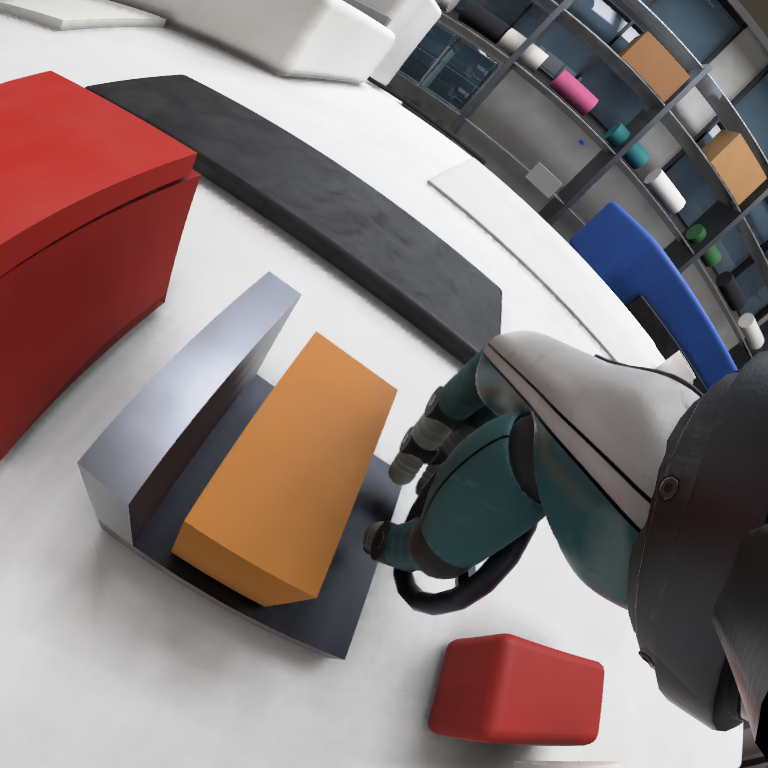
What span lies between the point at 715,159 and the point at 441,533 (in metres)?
3.897

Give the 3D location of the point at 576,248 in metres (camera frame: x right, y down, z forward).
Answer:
(1.142, -0.803, 2.014)

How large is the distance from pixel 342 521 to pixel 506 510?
0.057 meters

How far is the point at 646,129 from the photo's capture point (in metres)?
2.135

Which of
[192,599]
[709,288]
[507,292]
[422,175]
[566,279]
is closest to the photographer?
[192,599]

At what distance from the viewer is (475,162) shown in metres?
1.100

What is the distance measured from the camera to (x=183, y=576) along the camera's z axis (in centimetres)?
12.6

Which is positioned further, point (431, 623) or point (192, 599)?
point (431, 623)

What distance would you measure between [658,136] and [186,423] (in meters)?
4.564

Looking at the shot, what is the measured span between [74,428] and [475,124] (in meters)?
3.554

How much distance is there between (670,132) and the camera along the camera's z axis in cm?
233.2

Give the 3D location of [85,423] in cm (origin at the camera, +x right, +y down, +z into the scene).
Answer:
(-14.3, 1.9, 14.7)

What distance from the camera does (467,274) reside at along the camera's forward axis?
431 mm

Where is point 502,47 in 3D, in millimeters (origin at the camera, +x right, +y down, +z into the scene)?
(965, -2740, 2219)

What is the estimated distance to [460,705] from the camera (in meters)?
0.143

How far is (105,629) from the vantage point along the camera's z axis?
0.350 ft

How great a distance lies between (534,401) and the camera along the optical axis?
0.284 feet

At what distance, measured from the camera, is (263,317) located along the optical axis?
142mm

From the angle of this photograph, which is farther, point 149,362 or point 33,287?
point 149,362

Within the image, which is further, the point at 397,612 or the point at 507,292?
the point at 507,292

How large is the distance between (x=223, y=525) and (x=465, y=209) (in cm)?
68.8

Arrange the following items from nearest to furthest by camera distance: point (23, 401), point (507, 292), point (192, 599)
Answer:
point (23, 401)
point (192, 599)
point (507, 292)

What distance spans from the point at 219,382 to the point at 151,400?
2.3 cm
